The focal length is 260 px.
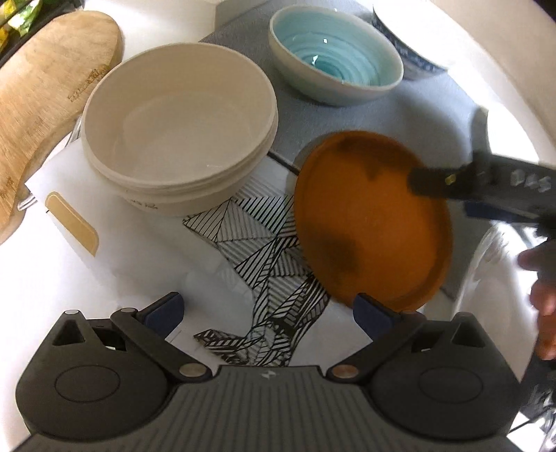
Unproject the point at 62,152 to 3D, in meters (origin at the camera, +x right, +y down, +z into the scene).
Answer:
(-0.146, -0.056, 0.124)

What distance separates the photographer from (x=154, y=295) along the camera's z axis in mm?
134

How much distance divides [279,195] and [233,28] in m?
0.198

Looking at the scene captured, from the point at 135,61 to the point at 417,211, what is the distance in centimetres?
22.9

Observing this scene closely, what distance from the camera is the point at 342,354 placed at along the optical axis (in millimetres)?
146

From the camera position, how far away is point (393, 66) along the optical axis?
0.557 feet

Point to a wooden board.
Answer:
[45,94]

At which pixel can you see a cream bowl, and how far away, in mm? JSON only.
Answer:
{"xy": [180, 122], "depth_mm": 149}

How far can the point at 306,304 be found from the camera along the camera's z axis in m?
0.150

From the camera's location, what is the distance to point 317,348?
0.144 m

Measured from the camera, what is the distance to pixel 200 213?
5.74 inches

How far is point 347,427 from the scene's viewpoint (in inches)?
1.53

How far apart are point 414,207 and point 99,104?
22.9 centimetres

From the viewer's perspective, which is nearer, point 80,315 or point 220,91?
point 80,315

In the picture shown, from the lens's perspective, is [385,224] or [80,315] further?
[385,224]

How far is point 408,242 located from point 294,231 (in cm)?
8.9

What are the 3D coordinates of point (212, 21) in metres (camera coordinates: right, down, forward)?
(-0.066, -0.224, 0.194)

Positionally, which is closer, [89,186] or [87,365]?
[87,365]

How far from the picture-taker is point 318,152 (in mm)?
167

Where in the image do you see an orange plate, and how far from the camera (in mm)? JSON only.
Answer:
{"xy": [371, 219], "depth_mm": 171}
